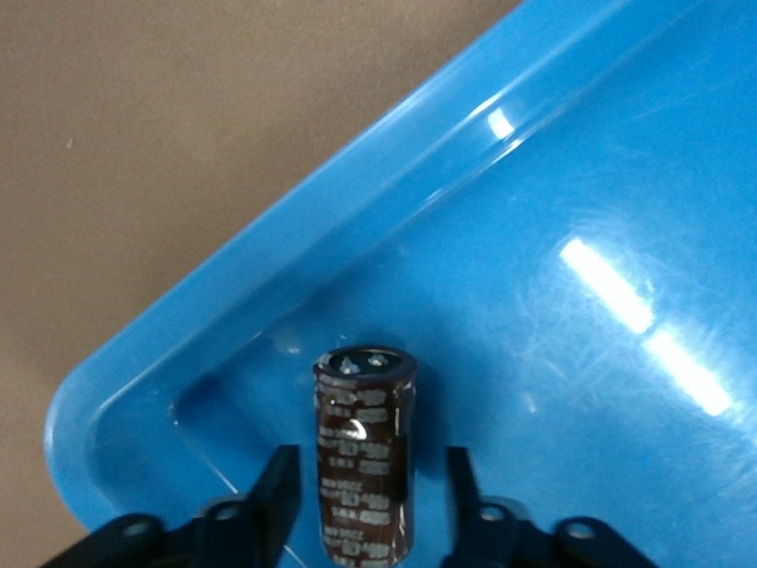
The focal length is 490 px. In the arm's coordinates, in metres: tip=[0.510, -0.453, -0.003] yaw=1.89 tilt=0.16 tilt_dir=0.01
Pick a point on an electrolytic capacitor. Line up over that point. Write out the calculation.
Electrolytic capacitor: pixel (363, 471)
Going straight down, the gripper lands at: (371, 488)
Offset right in the image ~ 0.002 m
Offset up in the image ~ 0.024 m
Image right, in the arm's axes = (cos(yaw), sin(yaw)) = (cos(1.89), sin(1.89)) = (-0.314, 0.949)
Image up, in the arm's axes = (-sin(yaw), cos(yaw)) = (-0.949, -0.314)
Move = offset right * image right + offset up * image up = 0.002 * (-0.314, 0.949) + 0.024 * (-0.949, -0.314) = (-0.023, -0.006) m
Target = tip + move = (0.510, -0.453) + (-0.023, -0.006) = (0.487, -0.459) m
Distance to move = sqrt((-0.023)**2 + (-0.006)**2) = 0.024 m
Already lined up (within 0.02 m)? 0.024 >= 0.02, so no
